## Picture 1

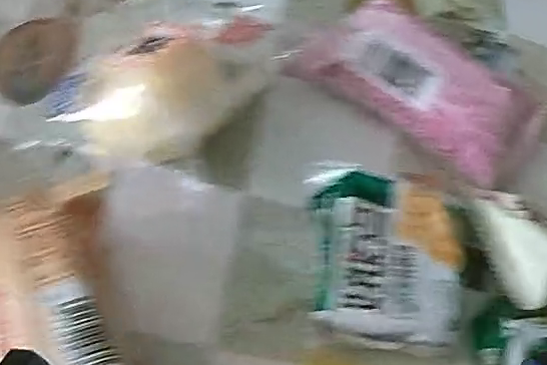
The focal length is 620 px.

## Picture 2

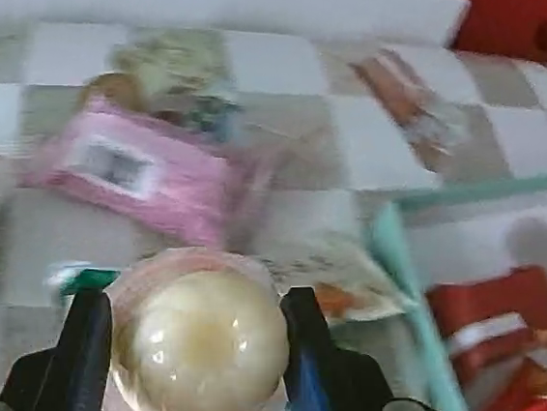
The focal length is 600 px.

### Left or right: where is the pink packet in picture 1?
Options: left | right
right

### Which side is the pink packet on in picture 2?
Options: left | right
left

